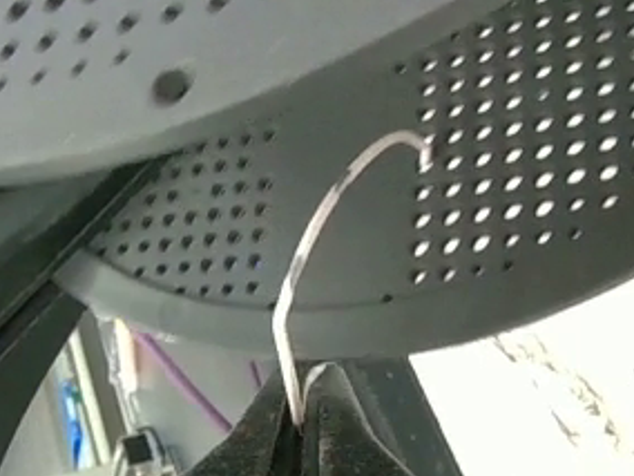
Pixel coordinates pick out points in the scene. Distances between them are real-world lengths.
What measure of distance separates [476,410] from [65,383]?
6.924 feet

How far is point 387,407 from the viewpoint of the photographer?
45.4cm

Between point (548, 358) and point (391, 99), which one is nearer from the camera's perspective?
point (391, 99)

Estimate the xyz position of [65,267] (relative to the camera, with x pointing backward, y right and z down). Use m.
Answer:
(-0.159, -0.045, 0.005)

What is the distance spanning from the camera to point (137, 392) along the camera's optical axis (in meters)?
0.929

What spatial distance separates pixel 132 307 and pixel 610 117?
8.2 centimetres

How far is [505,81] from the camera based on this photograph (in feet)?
0.429

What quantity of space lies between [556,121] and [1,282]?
3.83 inches

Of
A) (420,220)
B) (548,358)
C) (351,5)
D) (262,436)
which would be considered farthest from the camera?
(548,358)

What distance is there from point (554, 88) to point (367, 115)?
0.098ft

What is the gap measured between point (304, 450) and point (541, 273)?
0.040 meters

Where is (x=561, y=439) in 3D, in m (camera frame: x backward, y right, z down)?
(-0.333, 0.095, 0.078)

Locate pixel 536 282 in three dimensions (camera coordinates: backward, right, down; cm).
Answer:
(-11.8, 3.0, 0.6)

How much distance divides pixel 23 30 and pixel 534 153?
7.2cm

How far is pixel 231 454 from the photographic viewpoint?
101 mm

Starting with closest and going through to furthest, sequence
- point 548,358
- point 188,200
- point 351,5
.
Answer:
point 351,5 < point 188,200 < point 548,358

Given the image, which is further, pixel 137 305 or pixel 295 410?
pixel 137 305

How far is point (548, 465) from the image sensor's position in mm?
341

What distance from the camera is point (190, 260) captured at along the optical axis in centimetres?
14.6

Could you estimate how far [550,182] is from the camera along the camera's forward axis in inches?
4.77

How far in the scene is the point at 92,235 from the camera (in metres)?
0.159

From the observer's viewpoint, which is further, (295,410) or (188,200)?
(188,200)

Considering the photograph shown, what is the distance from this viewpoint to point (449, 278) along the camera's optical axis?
0.125 meters
